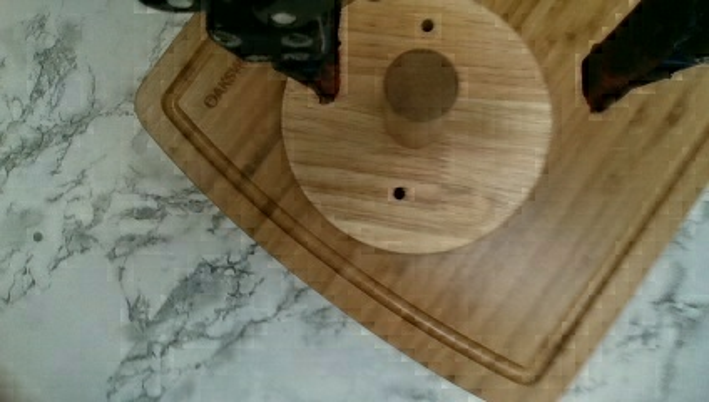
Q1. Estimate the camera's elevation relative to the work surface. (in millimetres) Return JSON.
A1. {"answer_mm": 313}

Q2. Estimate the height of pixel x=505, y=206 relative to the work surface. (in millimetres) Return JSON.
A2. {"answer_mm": 43}

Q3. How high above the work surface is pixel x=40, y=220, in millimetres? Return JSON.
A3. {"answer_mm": 0}

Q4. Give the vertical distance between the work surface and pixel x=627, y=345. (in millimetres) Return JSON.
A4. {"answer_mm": 0}

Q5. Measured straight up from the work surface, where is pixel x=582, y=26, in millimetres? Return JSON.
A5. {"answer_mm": 16}

